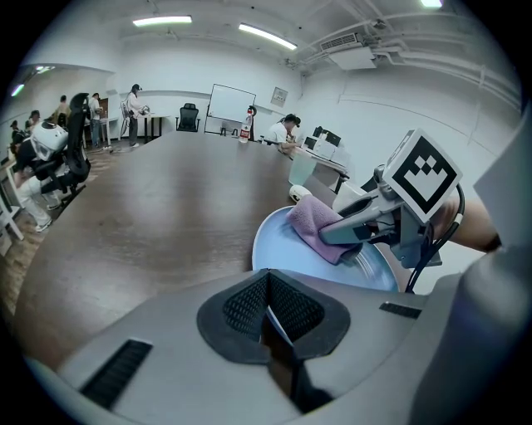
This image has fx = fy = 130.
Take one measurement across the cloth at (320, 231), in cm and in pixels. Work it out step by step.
True span: about 6.9 cm
Edge pixels: (308, 245), (337, 213)
Span in the image = sqrt((337 - 308)^2 + (245 - 213)^2) = 43 px
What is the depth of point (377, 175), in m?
0.14
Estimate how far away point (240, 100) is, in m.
2.87
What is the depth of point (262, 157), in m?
0.61
